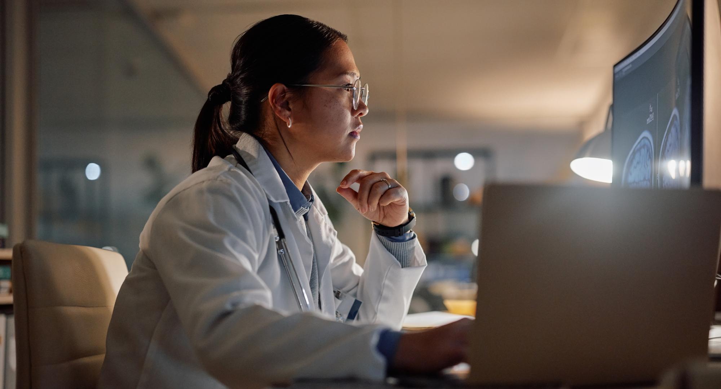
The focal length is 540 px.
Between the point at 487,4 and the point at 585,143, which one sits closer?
the point at 585,143

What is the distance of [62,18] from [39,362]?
284cm

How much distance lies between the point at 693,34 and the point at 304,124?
68 centimetres

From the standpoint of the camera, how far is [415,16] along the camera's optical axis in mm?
3268

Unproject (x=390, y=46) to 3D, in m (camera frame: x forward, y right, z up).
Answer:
(3.59, 0.20, 0.98)

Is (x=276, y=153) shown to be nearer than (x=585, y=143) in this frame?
Yes

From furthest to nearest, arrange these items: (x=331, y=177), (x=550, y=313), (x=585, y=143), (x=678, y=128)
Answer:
(x=331, y=177)
(x=585, y=143)
(x=678, y=128)
(x=550, y=313)

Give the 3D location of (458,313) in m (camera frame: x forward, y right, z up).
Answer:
(1.37, 0.25, -0.30)

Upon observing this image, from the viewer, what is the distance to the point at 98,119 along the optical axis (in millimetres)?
3191

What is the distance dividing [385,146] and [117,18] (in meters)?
2.17

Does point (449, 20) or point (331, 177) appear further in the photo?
point (331, 177)

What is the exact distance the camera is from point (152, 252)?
2.50 ft

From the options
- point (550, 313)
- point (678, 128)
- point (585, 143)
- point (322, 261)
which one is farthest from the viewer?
point (585, 143)

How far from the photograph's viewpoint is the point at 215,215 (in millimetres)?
724

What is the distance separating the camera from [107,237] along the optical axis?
3.18m

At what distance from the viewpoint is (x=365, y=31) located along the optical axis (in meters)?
3.41

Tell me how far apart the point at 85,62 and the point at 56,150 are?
0.53 metres

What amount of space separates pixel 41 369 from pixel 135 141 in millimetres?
2767

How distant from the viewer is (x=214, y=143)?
116 cm

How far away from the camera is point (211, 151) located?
3.82ft

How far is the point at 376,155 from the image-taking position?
447cm

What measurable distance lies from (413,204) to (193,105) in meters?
1.86

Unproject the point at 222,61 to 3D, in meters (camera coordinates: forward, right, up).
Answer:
(3.62, -0.92, 0.89)
